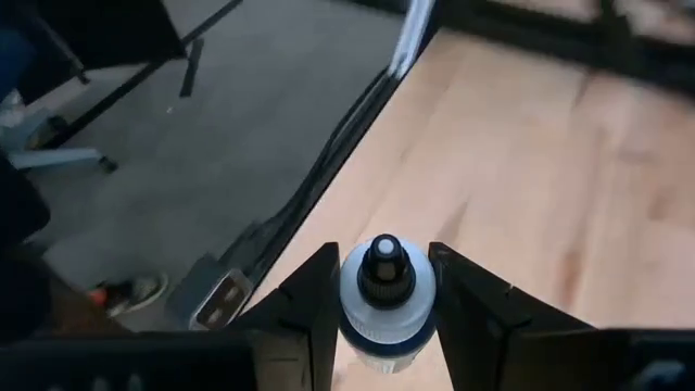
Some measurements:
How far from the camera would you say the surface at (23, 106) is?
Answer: 146.1 centimetres
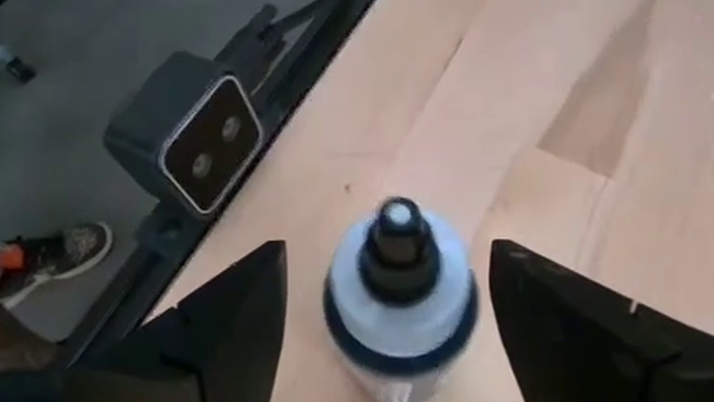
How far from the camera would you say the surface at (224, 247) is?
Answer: 20.3 centimetres
